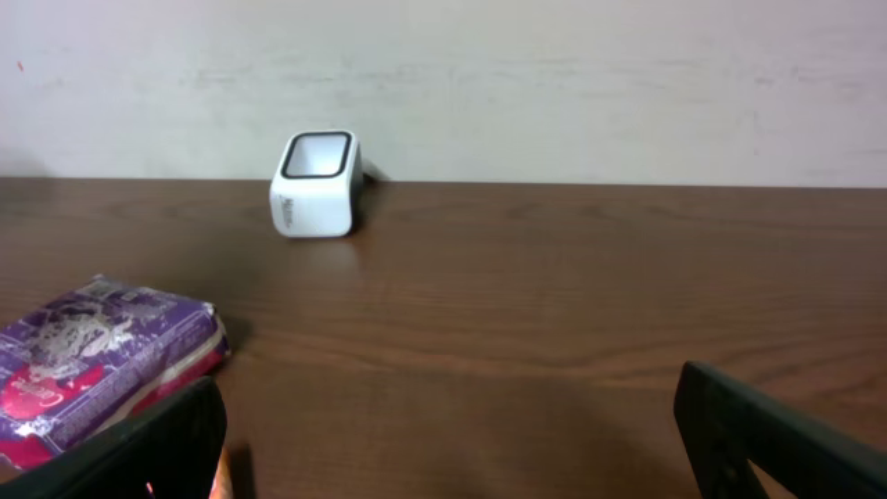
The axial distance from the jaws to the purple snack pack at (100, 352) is 147 millimetres.
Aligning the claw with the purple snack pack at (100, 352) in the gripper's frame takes 208 millimetres left and 100 millimetres down.
